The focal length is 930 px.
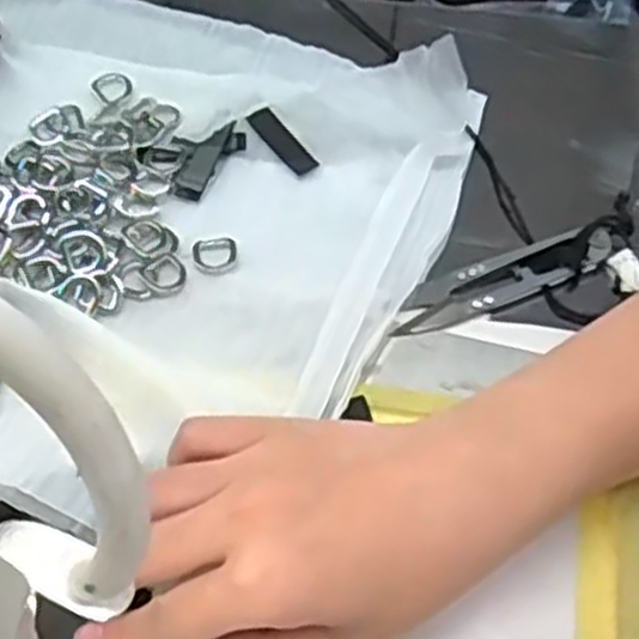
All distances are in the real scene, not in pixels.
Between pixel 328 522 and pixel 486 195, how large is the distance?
0.678 ft

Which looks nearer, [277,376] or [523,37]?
[277,376]

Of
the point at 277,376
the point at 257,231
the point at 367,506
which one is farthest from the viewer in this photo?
the point at 257,231

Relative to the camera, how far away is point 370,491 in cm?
28.2

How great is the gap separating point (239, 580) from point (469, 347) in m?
0.15

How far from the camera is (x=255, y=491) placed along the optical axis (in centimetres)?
28.8

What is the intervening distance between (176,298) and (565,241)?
16.9 cm

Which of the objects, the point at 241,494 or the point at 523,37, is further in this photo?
the point at 523,37

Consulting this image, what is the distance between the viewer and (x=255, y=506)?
11.21 inches

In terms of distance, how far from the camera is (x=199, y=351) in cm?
37.1

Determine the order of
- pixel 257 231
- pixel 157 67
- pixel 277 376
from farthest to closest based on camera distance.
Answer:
pixel 157 67 → pixel 257 231 → pixel 277 376

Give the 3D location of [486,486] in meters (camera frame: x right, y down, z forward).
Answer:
(0.051, 0.052, 0.285)

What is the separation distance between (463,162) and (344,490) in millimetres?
204

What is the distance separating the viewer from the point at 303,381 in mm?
366

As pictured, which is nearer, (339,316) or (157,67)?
(339,316)

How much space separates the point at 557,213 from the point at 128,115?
0.673 ft

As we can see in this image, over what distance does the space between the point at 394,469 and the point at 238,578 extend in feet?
0.19

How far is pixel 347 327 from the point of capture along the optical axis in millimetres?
383

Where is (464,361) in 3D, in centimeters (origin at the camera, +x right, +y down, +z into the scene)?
(5.9, 1.7, 37.8)

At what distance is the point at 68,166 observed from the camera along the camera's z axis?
425 mm

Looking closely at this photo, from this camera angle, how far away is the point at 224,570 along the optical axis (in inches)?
11.00

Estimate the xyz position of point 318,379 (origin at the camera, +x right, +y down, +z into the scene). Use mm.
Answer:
(0, 24, 367)

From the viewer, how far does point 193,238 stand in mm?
411
